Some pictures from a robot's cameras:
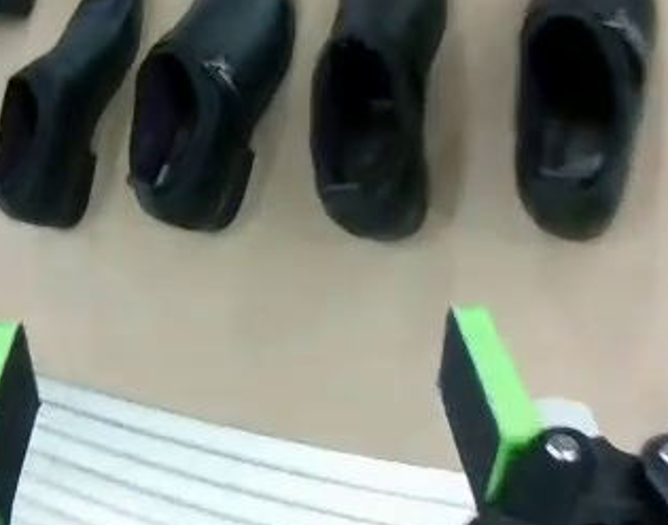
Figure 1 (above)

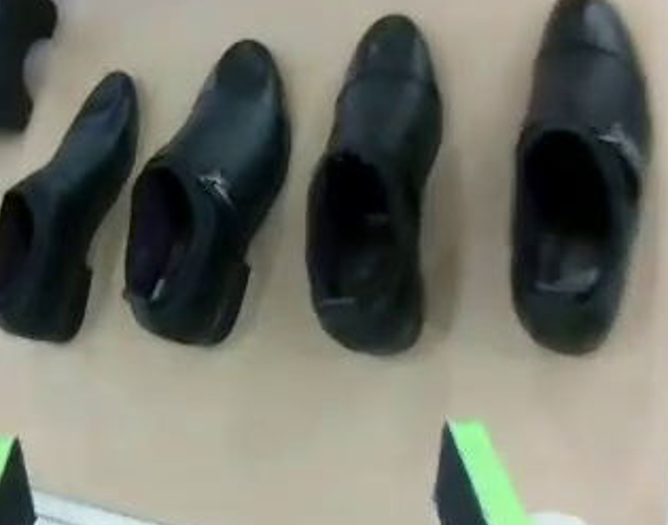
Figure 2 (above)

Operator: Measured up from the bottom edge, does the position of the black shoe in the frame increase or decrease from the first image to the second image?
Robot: decrease
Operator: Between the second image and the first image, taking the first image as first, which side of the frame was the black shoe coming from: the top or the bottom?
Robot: the top
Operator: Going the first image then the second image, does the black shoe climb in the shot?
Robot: no
